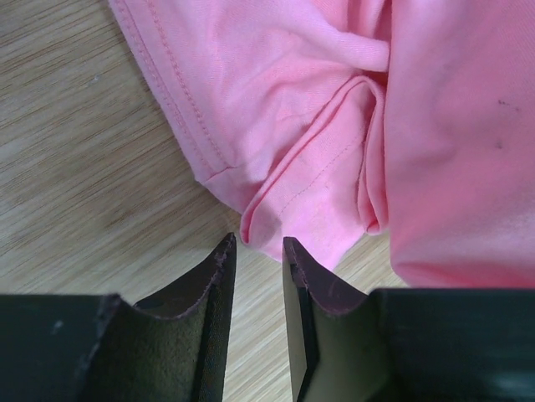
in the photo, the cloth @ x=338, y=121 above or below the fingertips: above
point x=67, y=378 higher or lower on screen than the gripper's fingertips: lower
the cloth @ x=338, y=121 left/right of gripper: right
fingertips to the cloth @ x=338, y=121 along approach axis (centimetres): 3.3
